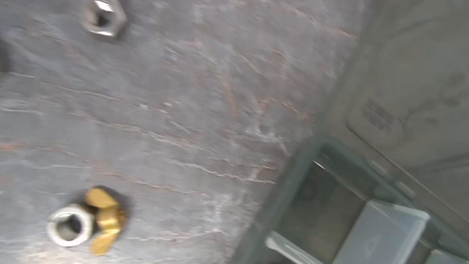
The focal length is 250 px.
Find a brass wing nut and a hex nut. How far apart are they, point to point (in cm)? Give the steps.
Brass wing nut: at (109, 215), depth ≈ 15.9 cm
Hex nut: at (70, 222), depth ≈ 16.5 cm
Difference across the image ≈ 3.0 cm
Depth difference = 16.5 − 15.9 = 0.6 cm
Straight-line distance = √(difference across the image² + depth difference²) = √(3.0² + 0.6²) = 3.1 cm
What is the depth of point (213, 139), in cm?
18.0
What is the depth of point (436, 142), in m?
0.209
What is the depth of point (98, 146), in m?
0.168
